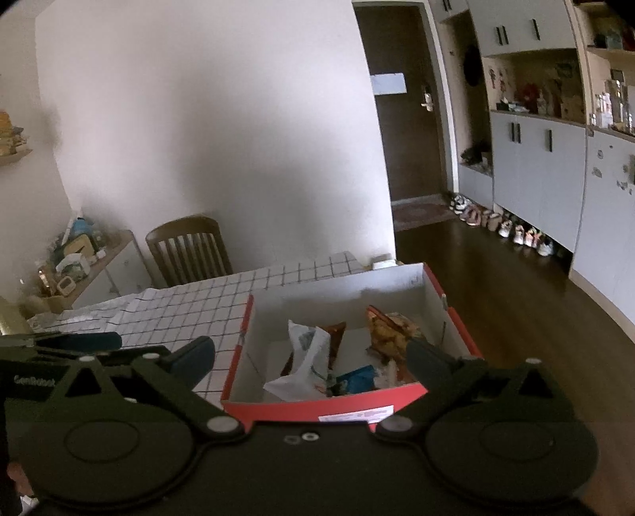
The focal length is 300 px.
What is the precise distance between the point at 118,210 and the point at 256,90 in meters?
0.898

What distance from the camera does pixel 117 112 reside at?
1.010m

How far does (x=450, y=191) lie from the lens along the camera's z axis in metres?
2.814

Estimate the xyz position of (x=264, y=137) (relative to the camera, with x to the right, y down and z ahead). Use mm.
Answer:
(-197, -564, 1151)

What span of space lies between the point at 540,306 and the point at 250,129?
1779mm

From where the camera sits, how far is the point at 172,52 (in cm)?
91.3

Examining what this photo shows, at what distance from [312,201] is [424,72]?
88.09 inches

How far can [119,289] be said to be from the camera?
3.694 ft

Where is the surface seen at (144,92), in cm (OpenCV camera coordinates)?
(-74.8, -79.8, 98.7)

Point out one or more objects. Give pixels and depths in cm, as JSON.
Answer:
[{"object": "cluttered low sideboard", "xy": [87, 261], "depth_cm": 100.0}, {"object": "wooden chair", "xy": [186, 249], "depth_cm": 134.8}, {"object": "orange-yellow bag", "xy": [391, 329], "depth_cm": 36.2}, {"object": "red cardboard box", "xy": [277, 407], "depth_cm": 26.8}, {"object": "blue pack", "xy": [357, 376], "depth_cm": 35.2}, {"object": "white bag", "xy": [305, 357], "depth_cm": 32.9}]

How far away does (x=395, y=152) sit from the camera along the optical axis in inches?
106.41

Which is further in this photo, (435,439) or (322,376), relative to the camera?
(322,376)

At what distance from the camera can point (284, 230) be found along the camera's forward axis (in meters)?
1.370

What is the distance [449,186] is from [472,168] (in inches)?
18.08

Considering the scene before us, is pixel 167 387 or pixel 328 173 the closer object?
pixel 167 387

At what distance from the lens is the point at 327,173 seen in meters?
1.248

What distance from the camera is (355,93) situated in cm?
107.7

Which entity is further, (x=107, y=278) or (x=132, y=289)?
(x=132, y=289)
